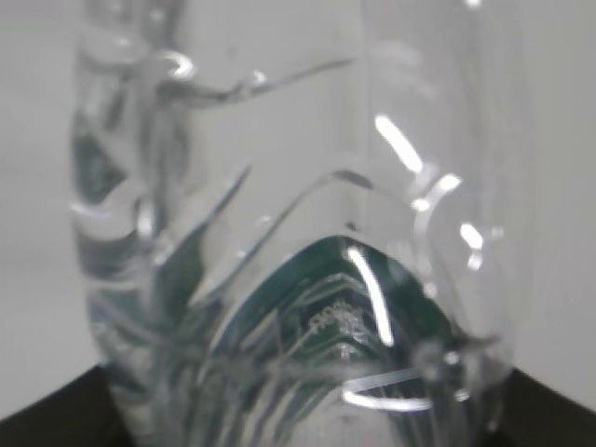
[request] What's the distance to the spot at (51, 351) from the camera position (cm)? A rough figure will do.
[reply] Approximately 23 cm.
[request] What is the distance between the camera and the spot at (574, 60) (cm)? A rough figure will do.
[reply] Approximately 31 cm.
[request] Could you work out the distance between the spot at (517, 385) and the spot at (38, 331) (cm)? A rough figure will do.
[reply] Approximately 23 cm.
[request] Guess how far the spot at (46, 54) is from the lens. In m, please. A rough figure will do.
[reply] Approximately 0.31 m.
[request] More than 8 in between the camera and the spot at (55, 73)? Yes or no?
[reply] Yes.
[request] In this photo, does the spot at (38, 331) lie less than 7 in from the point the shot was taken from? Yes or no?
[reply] No.
